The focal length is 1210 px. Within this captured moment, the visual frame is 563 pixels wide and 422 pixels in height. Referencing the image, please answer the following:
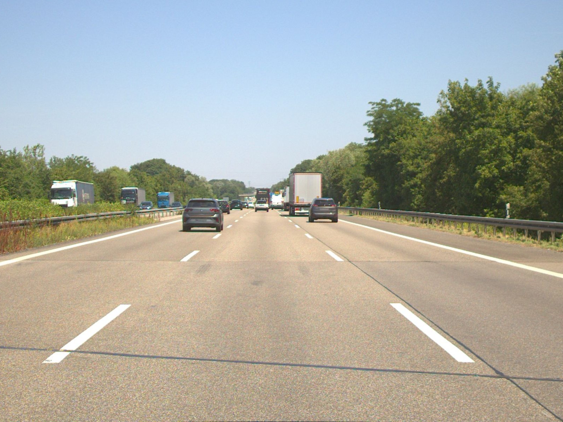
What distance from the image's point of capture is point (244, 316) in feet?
48.7

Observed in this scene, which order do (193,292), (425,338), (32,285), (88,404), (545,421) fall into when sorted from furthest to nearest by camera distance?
(32,285) → (193,292) → (425,338) → (88,404) → (545,421)

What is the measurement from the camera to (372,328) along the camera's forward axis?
1357 cm

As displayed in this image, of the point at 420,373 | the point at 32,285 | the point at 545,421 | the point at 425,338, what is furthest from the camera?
the point at 32,285

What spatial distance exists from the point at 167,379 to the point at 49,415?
5.72 ft

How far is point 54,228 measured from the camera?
127 feet

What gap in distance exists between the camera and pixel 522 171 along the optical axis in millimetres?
76976

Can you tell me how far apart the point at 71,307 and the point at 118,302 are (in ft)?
3.09

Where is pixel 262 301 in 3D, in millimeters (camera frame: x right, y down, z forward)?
(-269, 1262, 16951)

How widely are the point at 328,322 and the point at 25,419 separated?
6662 millimetres

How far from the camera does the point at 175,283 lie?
20135 mm

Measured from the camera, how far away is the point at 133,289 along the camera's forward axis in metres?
19.1

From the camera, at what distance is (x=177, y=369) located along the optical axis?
10313mm

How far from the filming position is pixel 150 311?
1544 centimetres

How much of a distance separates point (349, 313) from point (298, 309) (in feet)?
2.37

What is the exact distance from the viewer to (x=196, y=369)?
33.9ft

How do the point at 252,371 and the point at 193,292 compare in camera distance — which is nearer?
the point at 252,371

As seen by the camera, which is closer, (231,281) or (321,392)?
(321,392)

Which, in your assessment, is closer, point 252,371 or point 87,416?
point 87,416

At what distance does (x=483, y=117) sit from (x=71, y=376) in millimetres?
67402

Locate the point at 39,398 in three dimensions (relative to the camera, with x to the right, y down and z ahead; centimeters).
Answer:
(-178, 137, 885)

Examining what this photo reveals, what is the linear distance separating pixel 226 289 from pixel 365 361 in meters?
8.31

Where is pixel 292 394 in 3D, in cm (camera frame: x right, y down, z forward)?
(8, 138, 912)
